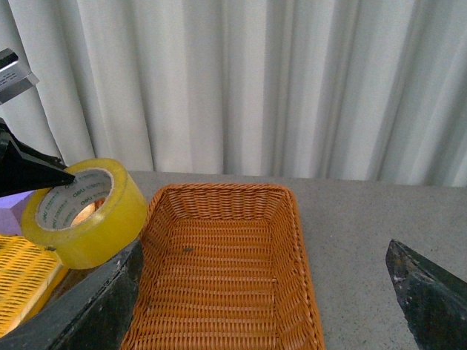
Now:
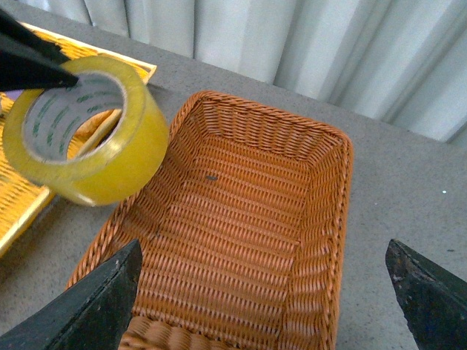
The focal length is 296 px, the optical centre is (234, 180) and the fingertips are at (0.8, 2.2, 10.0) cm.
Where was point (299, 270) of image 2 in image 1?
[280, 298]
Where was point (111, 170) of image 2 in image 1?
[106, 224]
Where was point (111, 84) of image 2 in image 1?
[99, 175]
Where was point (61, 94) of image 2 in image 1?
[61, 191]
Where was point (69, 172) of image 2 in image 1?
[76, 231]
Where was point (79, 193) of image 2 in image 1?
[82, 252]
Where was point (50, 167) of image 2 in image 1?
[62, 232]
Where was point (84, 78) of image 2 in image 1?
[79, 176]
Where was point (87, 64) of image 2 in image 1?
[80, 166]
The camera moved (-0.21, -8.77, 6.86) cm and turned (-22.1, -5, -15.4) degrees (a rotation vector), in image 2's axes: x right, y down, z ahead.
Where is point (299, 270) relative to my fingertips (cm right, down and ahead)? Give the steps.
Same point in image 1: (280, 298)
Lens distortion: small
Without the rotation = (280, 298) rotated by (22.1, 5, 15.4) degrees = (286, 191)
Parallax in y = 191 - 270 = -79 px
Pixels from centre = 191 - 180 = 11 px
Depth = (focal length · move down - pixels from centre · move ahead) / parallax = (296 · (-8.77) - 11 · 6.86) / (-79) = (-2595.92 - 75.46) / (-79) = -2671.38 / (-79) = 33.8 cm
Right of the camera = (x - centre x) · depth / focal length = (299 - 234) · 33.8 / 296 = 7.4 cm
Down from the camera = (y - centre y) · depth / focal length = (270 - 180) · 33.8 / 296 = 10.3 cm
From the fingertips = (right, down, depth) - fingertips = (7.4, 10.3, 33.8) - (0.8, 2.2, 10.0) = (6.6, 8.1, 23.8) cm
Between the fingers? no
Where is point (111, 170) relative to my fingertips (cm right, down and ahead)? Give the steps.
Same point in image 1: (106, 224)
Lens distortion: small
Without the rotation = (106, 224) rotated by (22.1, 5, 15.4) degrees = (140, 77)
Parallax in y = 77 - 170 = -93 px
Pixels from centre = 77 - 180 = -103 px
Depth = (focal length · move down - pixels from centre · move ahead) / parallax = (296 · (-8.77) - (-103) · 6.86) / (-93) = (-2595.92 - (-706.58)) / (-93) = -1889.34 / (-93) = 20.3 cm
Right of the camera = (x - centre x) · depth / focal length = (111 - 234) · 20.3 / 296 = -8.4 cm
Down from the camera = (y - centre y) · depth / focal length = (170 - 180) · 20.3 / 296 = -0.7 cm
From the fingertips = (right, down, depth) - fingertips = (-8.4, -0.7, 20.3) - (0.8, 2.2, 10.0) = (-9.2, -2.9, 10.3) cm
Between the fingers? no
